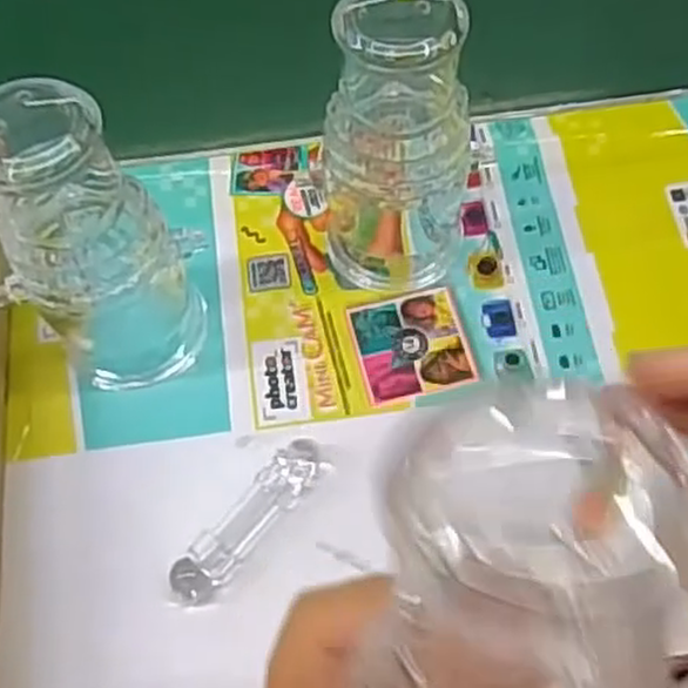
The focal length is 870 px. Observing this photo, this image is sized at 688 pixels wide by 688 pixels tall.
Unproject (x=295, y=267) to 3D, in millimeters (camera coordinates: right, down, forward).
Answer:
(-28, -45, 508)

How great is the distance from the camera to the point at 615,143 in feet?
1.758

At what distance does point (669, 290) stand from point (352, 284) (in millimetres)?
180

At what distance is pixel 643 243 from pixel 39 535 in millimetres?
370

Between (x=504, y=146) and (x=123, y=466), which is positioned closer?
(x=123, y=466)

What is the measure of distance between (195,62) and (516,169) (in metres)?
0.488

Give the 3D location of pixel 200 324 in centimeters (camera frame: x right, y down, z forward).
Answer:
(-8.1, -1.1, 49.7)

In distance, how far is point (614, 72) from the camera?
97.3cm

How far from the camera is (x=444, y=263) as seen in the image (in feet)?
1.643

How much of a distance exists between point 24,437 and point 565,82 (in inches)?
29.58

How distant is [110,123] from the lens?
2.941 feet

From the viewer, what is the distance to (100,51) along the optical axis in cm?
86.2

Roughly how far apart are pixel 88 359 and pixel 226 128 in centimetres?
51.6

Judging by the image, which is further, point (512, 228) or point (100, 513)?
point (512, 228)

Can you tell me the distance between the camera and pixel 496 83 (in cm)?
98.6

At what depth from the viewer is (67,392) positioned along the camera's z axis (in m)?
0.481

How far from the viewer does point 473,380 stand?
473mm

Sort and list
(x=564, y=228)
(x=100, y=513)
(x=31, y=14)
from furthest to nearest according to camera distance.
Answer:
(x=31, y=14) → (x=564, y=228) → (x=100, y=513)

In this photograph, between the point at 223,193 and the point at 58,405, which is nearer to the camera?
the point at 58,405

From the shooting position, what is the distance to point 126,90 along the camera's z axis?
891 mm

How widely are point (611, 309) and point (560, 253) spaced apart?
0.146ft

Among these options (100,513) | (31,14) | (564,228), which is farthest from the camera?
(31,14)

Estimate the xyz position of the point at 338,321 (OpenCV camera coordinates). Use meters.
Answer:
(-0.002, -0.013, 0.492)
